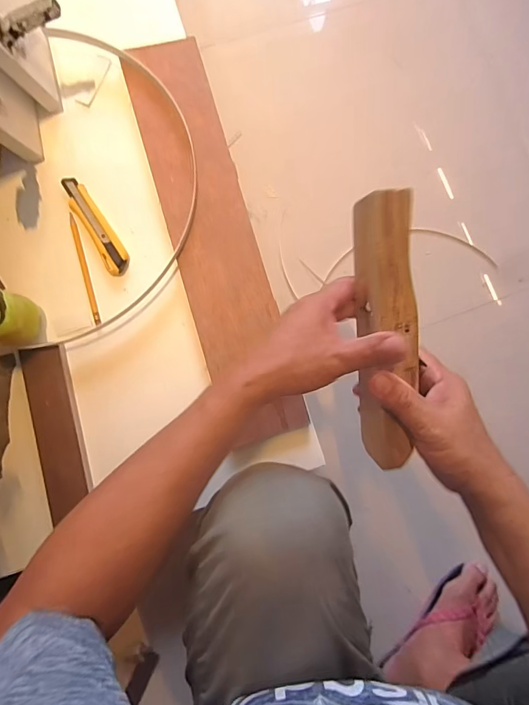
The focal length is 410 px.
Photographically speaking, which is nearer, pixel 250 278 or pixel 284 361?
pixel 284 361

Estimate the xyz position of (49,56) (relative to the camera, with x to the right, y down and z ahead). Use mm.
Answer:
(-297, -408, 569)

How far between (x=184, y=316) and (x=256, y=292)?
0.104m

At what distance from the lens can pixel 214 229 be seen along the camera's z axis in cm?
55.8

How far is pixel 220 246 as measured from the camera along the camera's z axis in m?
0.558

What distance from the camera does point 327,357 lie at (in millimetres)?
328

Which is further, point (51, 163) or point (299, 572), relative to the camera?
point (51, 163)

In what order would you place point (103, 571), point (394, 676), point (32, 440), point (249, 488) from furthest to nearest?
point (394, 676) > point (32, 440) > point (249, 488) > point (103, 571)

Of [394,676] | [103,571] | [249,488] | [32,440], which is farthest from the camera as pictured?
[394,676]

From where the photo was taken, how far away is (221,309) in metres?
0.551

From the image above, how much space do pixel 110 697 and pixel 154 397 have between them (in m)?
0.361

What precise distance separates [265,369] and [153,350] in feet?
0.933

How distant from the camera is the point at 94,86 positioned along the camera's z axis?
582 millimetres

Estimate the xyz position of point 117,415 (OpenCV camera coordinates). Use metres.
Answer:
(-0.196, 0.084, 0.550)

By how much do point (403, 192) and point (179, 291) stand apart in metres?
0.332

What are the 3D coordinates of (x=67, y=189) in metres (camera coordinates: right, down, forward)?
(-0.267, -0.221, 0.558)

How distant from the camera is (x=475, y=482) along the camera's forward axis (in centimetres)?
33.8

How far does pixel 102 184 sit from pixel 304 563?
1.738 feet

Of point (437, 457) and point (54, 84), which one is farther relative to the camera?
point (54, 84)

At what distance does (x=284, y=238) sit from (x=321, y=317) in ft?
1.314

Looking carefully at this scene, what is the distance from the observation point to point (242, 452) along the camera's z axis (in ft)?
1.811

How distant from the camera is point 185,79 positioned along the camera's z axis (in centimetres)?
56.9

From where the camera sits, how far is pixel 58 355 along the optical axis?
0.537 meters
